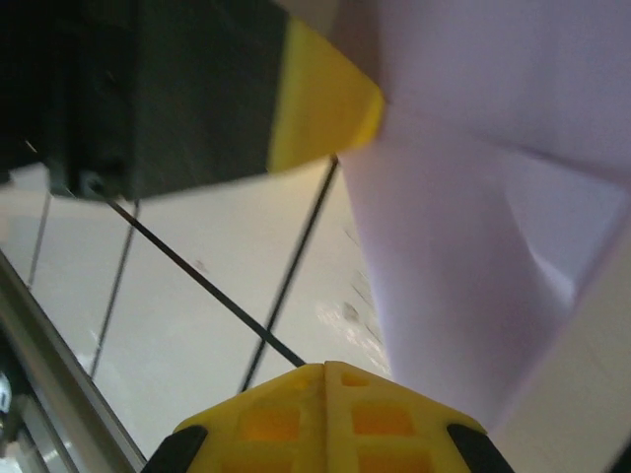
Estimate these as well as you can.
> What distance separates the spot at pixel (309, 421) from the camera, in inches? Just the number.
2.5
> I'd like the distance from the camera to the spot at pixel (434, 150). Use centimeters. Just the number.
10.9
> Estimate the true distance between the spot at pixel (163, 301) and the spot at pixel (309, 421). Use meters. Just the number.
0.136
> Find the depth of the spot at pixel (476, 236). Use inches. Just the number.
4.0
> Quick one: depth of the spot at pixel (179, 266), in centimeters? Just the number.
17.4
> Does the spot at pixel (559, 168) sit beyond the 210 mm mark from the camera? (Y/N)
N.
